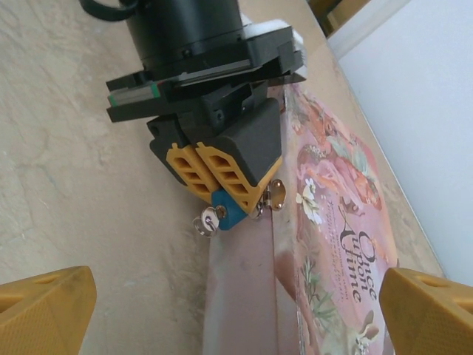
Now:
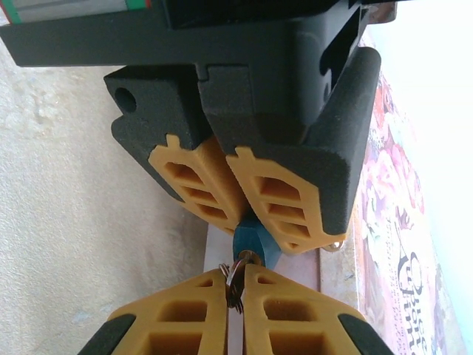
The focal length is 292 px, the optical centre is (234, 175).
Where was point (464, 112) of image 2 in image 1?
[439, 134]
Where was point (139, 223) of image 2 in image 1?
[163, 226]
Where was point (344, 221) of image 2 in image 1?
[253, 174]
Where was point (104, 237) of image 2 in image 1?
[141, 234]
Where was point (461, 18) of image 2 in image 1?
[417, 61]
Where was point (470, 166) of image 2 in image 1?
[456, 180]
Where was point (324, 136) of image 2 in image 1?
[225, 136]
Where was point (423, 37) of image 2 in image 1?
[392, 78]
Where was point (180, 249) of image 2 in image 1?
[193, 245]
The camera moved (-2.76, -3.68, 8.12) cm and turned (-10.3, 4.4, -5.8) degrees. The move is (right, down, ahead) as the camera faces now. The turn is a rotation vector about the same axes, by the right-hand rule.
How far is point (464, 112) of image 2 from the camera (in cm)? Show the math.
In image 1: (439, 134)
Lens distortion: small
Without the rotation = (439, 134) rotated by (10.3, -4.4, 5.8) degrees = (419, 102)
Shift in x = 419 - 464 = -45 px
Pixels from centre = 419 - 234 = 185 px
Depth = (focal length * move right - pixels from centre * move ahead) / shift = (292 * (-2.76) - 185 * 8.12) / (-45) = (-805.92 - 1502.2) / (-45) = -2308.12 / (-45) = 51.3 cm
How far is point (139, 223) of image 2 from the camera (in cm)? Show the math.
In image 1: (163, 226)
Lens distortion: small
Without the rotation = (163, 226) rotated by (10.3, -4.4, 5.8) degrees = (138, 165)
Shift in y = 165 - 223 = -58 px
Pixels from centre = 165 - 175 = -10 px
Depth = (focal length * move down - pixels from centre * move ahead) / shift = (292 * (-3.68) - (-10) * 8.12) / (-58) = (-1074.56 - (-81.2)) / (-58) = -993.36 / (-58) = 17.1 cm
